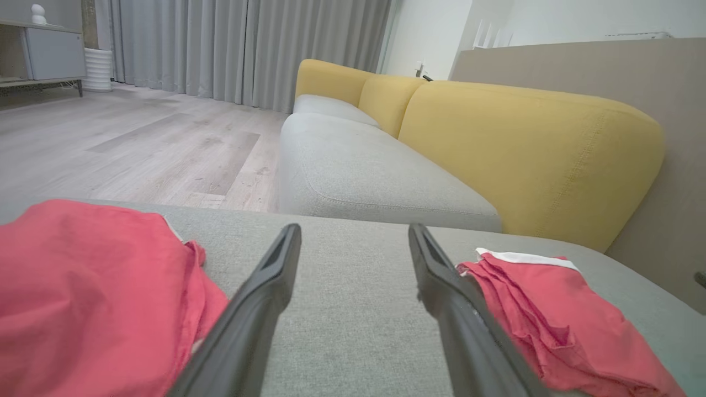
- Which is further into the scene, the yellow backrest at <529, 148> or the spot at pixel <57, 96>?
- the spot at pixel <57, 96>
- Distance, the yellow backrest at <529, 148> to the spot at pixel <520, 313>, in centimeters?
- 64.9 centimeters
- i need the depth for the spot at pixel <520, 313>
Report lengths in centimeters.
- 23.1 centimeters
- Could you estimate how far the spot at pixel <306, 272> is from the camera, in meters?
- 0.266 meters
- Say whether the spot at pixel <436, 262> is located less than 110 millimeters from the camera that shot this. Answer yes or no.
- yes
